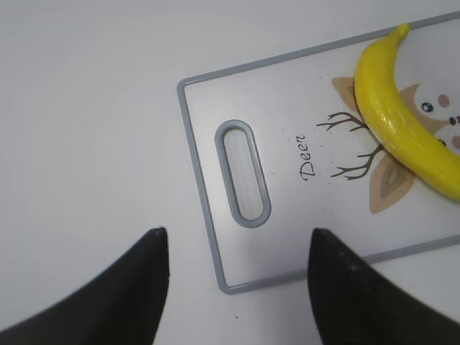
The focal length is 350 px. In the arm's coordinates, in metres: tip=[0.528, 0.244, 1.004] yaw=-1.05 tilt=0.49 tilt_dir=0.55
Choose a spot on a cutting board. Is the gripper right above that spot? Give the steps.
Cutting board: pixel (290, 163)
Spot straight below the gripper: (237, 223)
Error right in the image ~ 0.052 m
Error up in the image ~ 0.061 m
Image right, in the arm's axes = (cos(yaw), sin(yaw)) = (cos(-1.05), sin(-1.05)) = (0.498, -0.867)
Image up, in the arm's axes = (-sin(yaw), cos(yaw)) = (0.867, 0.498)
Move = error right * image right + error up * image up = 0.052 * (0.498, -0.867) + 0.061 * (0.867, 0.498) = (0.079, -0.015) m
Goal = tip + move = (0.528, 0.244) + (0.079, -0.015) = (0.607, 0.229) m
Length of the move = sqrt(0.079**2 + (-0.015)**2) = 0.080 m
Lined up (within 0.02 m)? 0.080 >= 0.02, so no
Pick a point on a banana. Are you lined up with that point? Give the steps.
Banana: pixel (387, 115)
Spot straight below the gripper: (237, 223)
Error right in the image ~ 0.134 m
Error up in the image ~ 0.101 m
Image right, in the arm's axes = (cos(yaw), sin(yaw)) = (cos(-1.05), sin(-1.05)) = (0.498, -0.867)
Image up, in the arm's axes = (-sin(yaw), cos(yaw)) = (0.867, 0.498)
Move = error right * image right + error up * image up = 0.134 * (0.498, -0.867) + 0.101 * (0.867, 0.498) = (0.154, -0.066) m
Goal = tip + move = (0.528, 0.244) + (0.154, -0.066) = (0.682, 0.178) m
Length of the move = sqrt(0.154**2 + (-0.066)**2) = 0.168 m
Lined up (within 0.02 m)? 0.168 >= 0.02, so no
